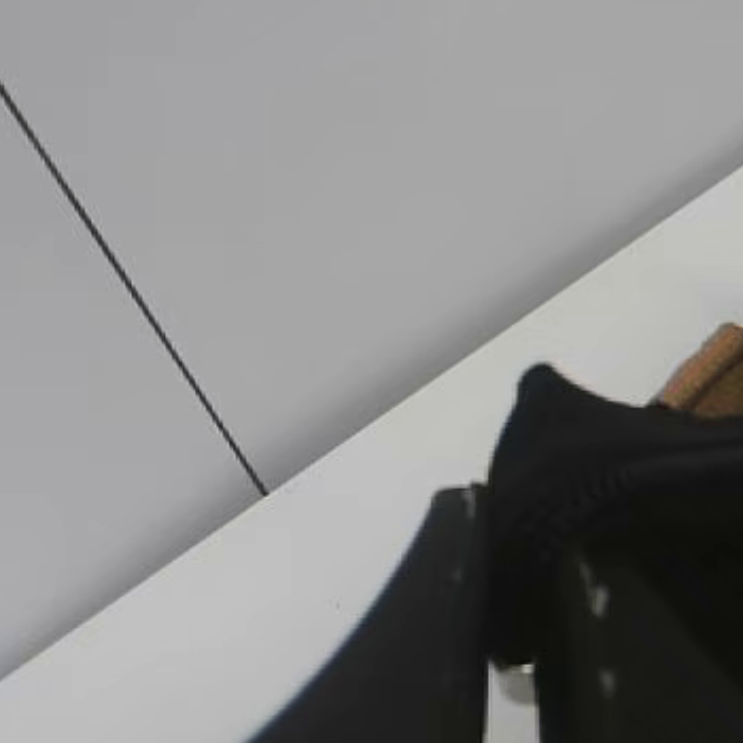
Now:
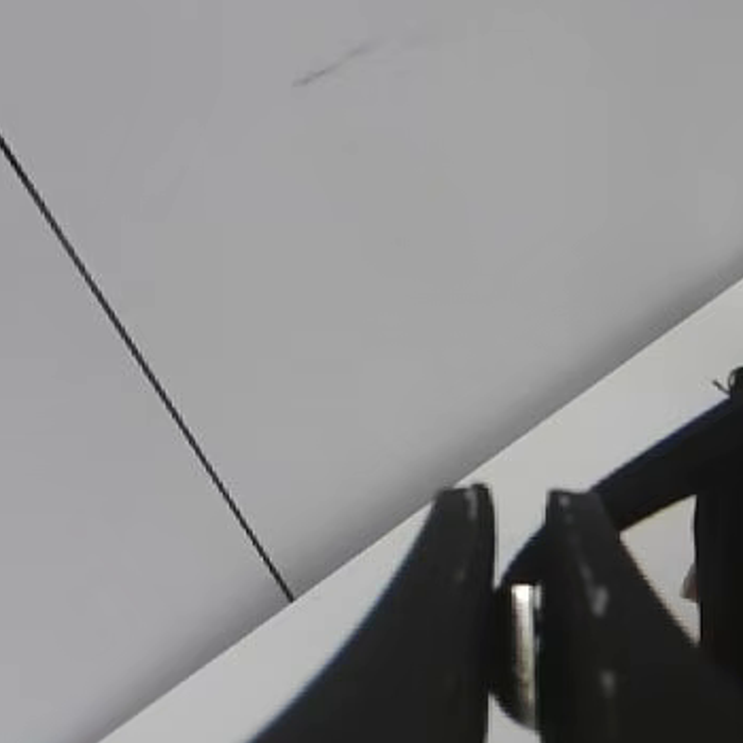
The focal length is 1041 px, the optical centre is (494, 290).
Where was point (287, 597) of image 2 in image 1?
[259, 489]
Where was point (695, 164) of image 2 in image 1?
[688, 48]
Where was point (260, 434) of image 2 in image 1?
[228, 324]
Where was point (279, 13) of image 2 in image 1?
out of view
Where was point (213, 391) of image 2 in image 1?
[178, 277]
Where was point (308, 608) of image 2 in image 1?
[282, 504]
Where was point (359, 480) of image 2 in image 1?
[334, 375]
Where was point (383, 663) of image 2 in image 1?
on the gripper
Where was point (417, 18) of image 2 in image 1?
out of view
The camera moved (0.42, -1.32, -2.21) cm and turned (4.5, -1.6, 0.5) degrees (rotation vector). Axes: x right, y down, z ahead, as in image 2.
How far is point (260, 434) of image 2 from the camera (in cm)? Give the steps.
Same point in image 1: (228, 324)
Lens distortion: small
With the camera's turn undone = (228, 324) rotated by (-4.5, 1.6, -0.5) degrees = (258, 408)
Parallax in y = 408 − 434 = -26 px
Pixels from centre = 408 − 290 = 118 px
Depth = (focal length × move down − pixels from centre × move ahead) ÷ parallax = (1041 × (-1.32) − 118 × (-2.21)) ÷ (-26) = (-1374.12 − (-260.78)) ÷ (-26) = -1113.34 ÷ (-26) = 42.8 cm
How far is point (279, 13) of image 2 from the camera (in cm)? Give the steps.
Same point in image 1: out of view, so can't triangulate
Depth ≈ 38.4 cm
